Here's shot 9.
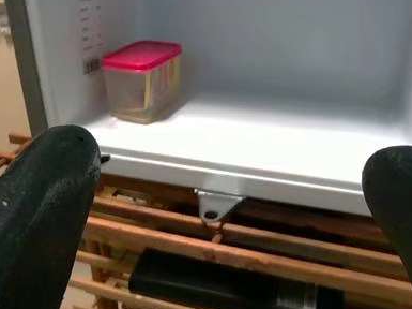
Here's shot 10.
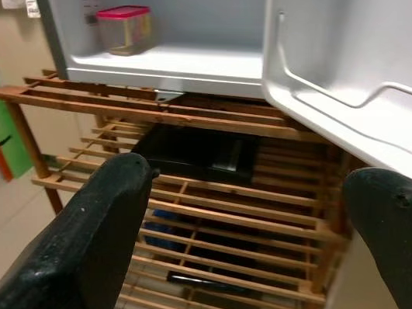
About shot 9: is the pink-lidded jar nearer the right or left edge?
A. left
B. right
A. left
